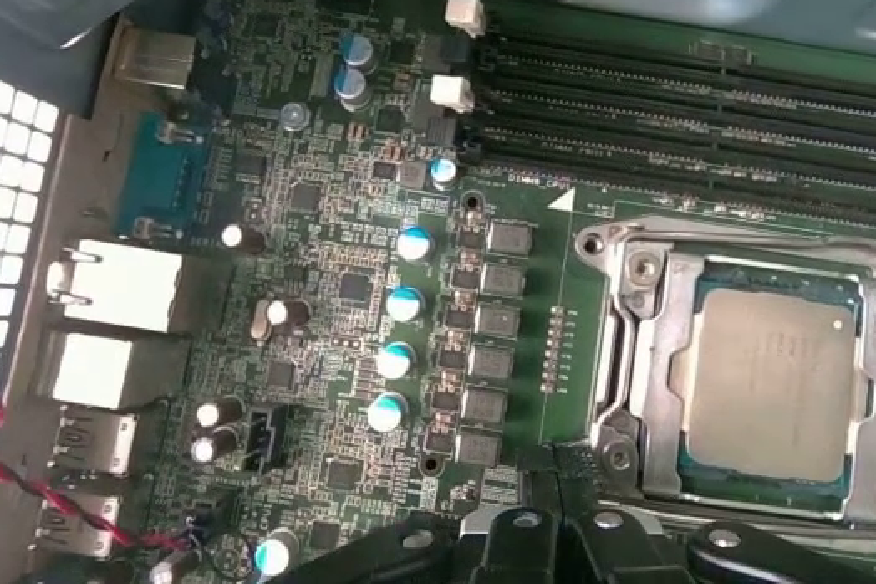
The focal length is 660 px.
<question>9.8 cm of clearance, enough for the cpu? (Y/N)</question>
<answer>Y</answer>
